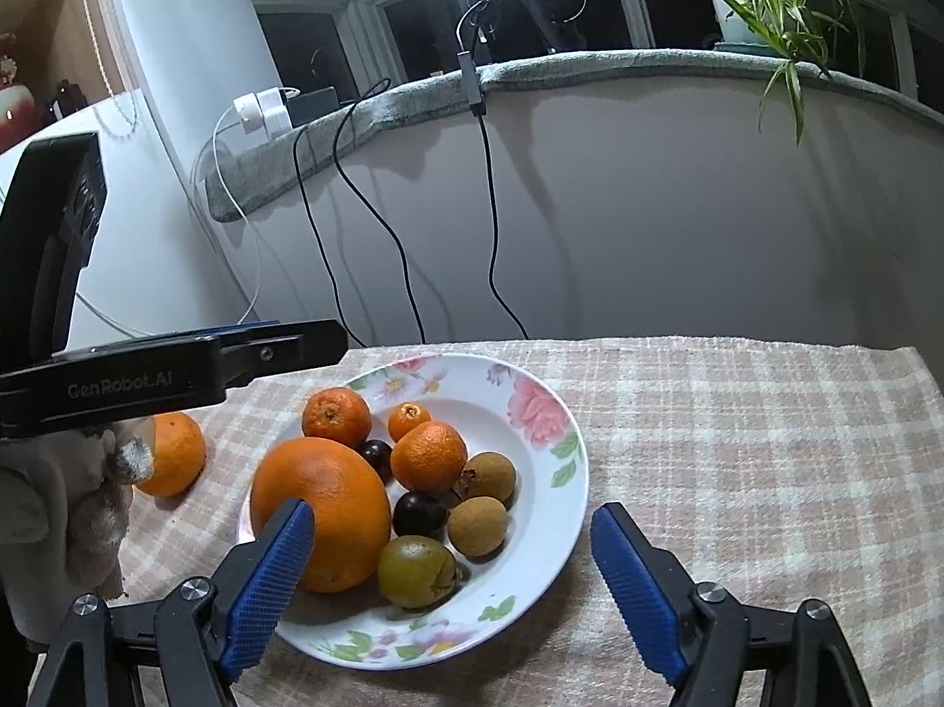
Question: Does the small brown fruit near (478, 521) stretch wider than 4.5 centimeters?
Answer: no

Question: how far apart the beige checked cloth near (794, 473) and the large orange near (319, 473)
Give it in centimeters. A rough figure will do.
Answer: roughly 23 centimeters

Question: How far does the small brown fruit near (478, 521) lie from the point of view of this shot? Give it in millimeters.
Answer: The small brown fruit near (478, 521) sits about 171 millimeters away.

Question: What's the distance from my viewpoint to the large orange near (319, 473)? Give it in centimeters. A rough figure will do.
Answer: It's about 16 centimeters away.

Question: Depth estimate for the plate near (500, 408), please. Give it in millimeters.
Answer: Looks like 221 millimeters.

